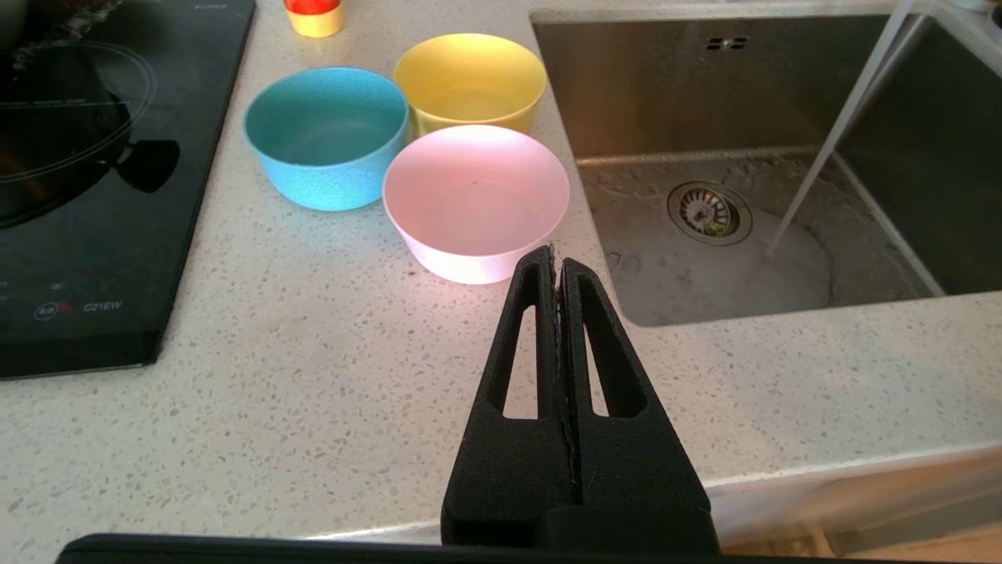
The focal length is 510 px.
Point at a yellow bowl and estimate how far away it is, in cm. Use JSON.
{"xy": [467, 75], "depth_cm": 45.1}
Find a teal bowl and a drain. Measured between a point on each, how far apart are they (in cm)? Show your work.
Teal bowl: pixel (325, 122), depth ≈ 41.1 cm
Drain: pixel (708, 210), depth ≈ 71.9 cm
Difference across the image ≈ 44.1 cm
Depth difference = 71.9 - 41.1 = 30.8 cm
Total distance = √(difference across the image² + depth difference²) = √(44.1² + 30.8²) = 53.8 cm
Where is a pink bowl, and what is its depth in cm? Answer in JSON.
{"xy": [474, 186], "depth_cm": 37.8}
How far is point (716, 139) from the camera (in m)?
0.751
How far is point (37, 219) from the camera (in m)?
0.359
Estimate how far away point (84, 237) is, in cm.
35.2
